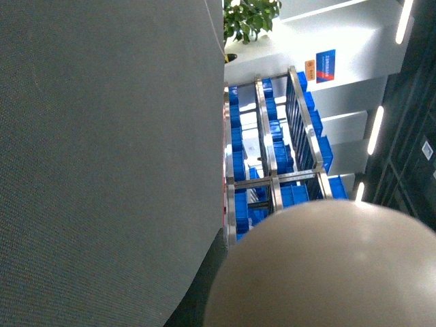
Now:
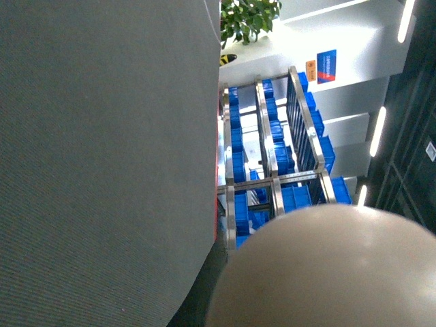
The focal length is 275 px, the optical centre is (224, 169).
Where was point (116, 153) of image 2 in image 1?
[150, 182]
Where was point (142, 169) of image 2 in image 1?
[168, 191]
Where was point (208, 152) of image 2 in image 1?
[216, 164]
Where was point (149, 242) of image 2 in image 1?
[175, 253]
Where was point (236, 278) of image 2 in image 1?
on the gripper
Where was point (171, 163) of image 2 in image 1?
[188, 180]
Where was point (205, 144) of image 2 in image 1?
[213, 156]
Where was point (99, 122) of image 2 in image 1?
[139, 158]
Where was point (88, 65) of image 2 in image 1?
[129, 111]
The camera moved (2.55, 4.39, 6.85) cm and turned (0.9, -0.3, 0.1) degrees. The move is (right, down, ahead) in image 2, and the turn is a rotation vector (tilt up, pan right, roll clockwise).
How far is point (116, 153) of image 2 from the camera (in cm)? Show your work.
Same point in image 1: (150, 182)
Lens distortion: small
With the camera's turn undone = (150, 182) rotated by (-0.9, 0.3, -0.1) degrees = (152, 186)
Disparity in x = 152 - 116 = 36 px
Pixels from centre = 152 - 224 = -72 px
Depth = (focal length * move right - pixels from centre * move ahead) / disparity = (275 * 2.55 - (-72) * 6.85) / 36 = (701.25 - (-493.2)) / 36 = 1194.45 / 36 = 33.2 cm
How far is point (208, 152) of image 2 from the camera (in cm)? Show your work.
Same point in image 1: (216, 164)
Lens distortion: small
With the camera's turn undone = (216, 164) rotated by (-0.9, 0.3, -0.1) degrees = (217, 168)
Disparity in y = 168 - 152 = 16 px
Pixels from centre = 168 - 169 = -1 px
Depth = (focal length * move down - pixels from centre * move ahead) / disparity = (275 * 4.39 - (-1) * 6.85) / 16 = (1207.25 - (-6.85)) / 16 = 1214.1 / 16 = 75.9 cm
